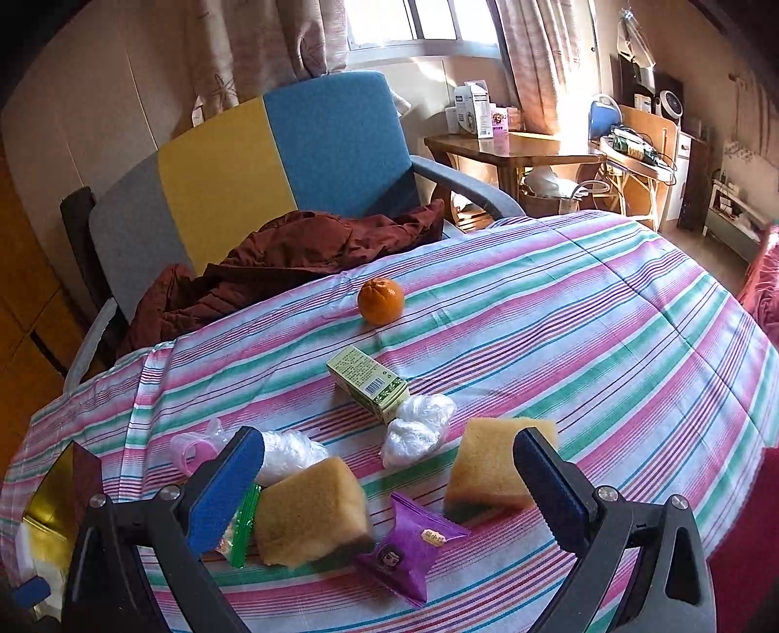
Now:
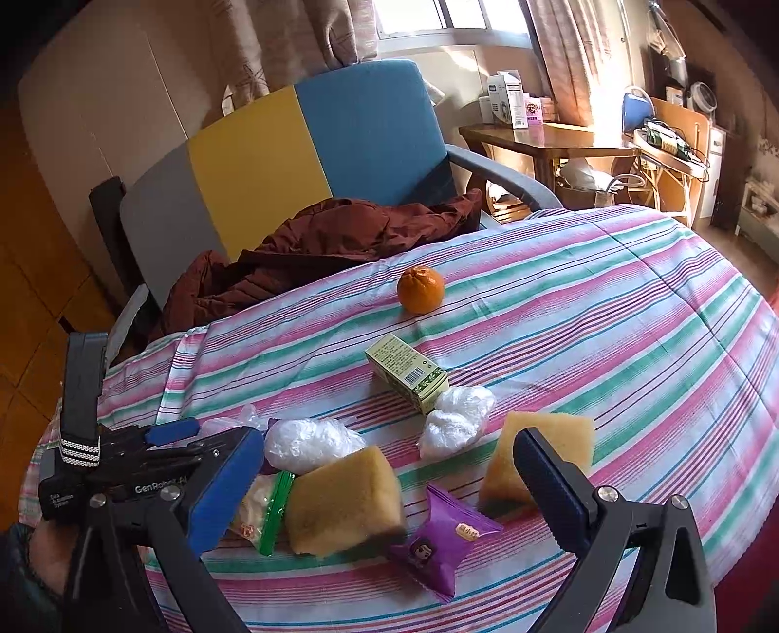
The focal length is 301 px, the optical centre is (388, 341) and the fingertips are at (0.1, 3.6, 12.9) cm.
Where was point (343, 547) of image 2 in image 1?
[312, 557]
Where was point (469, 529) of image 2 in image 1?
[435, 534]
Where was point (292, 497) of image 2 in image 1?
[259, 509]
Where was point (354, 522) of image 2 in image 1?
[321, 532]
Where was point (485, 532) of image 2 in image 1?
[451, 537]
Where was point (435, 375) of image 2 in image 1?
[395, 385]
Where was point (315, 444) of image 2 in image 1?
[279, 456]
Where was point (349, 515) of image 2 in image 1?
[316, 526]
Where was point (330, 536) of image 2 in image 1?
[299, 547]
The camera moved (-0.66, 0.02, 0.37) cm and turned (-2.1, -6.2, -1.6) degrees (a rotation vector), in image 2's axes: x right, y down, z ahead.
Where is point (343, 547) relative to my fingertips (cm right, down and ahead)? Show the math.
Same point in image 1: (312, 557)
Lens distortion: too large to triangulate
Estimated depth ≈ 16.3 cm
Right of the camera ≈ -2.9 cm
Down from the camera ≈ 13.6 cm
Offset = (right, down, depth) − fingertips = (-2.9, 13.6, 16.3) − (0.1, 3.6, 12.9) = (-3.0, 10.0, 3.4) cm
Between the fingers? no
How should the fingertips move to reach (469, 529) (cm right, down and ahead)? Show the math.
Same point in image 1: (435, 534)
Lens distortion: too large to triangulate
Estimated depth ≈ 14.7 cm
Right of the camera ≈ 4.8 cm
Down from the camera ≈ 11.1 cm
Offset = (right, down, depth) − fingertips = (4.8, 11.1, 14.7) − (0.1, 3.6, 12.9) = (4.7, 7.5, 1.8) cm
Between the fingers? no
